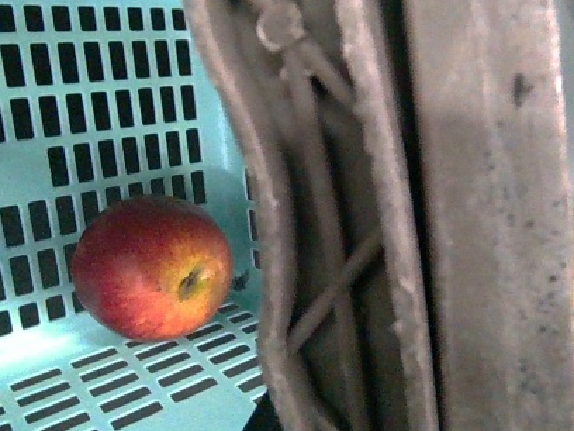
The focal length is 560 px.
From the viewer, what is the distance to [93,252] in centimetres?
25.8

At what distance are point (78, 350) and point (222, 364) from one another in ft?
0.27

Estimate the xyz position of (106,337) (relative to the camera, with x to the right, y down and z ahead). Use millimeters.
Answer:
(-100, 67, 323)

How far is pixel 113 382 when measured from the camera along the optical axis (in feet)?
0.94

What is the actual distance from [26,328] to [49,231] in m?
0.05

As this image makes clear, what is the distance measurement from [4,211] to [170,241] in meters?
0.09

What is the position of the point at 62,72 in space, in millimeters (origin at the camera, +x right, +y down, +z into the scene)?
(-112, -72, 288)

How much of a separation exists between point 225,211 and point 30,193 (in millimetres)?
112

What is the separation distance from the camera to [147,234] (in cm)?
26.1

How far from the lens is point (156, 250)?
10.18 inches

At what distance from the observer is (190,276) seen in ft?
0.88

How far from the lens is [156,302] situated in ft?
0.84

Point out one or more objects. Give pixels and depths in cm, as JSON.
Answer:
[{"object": "apple", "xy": [154, 266], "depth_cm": 25.6}]

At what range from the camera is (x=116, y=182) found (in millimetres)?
316

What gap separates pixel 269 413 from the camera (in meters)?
0.07
